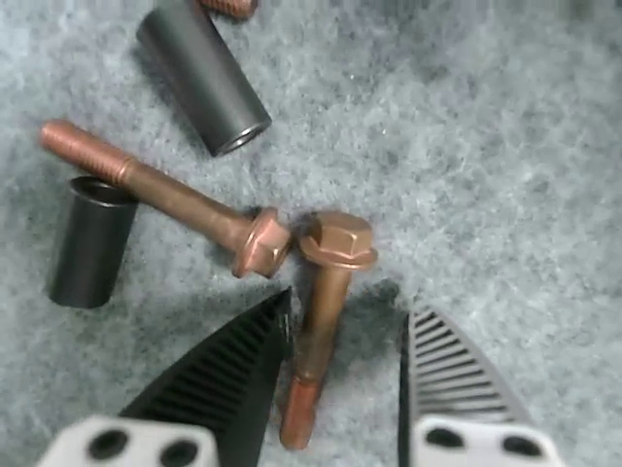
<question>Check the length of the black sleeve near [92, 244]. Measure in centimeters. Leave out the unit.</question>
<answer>3.6</answer>
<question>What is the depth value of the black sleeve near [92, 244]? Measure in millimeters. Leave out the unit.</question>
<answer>118</answer>
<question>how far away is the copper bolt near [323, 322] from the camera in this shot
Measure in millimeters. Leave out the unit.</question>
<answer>122</answer>
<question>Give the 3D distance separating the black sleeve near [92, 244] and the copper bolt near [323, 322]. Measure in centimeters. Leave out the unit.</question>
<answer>6.6</answer>
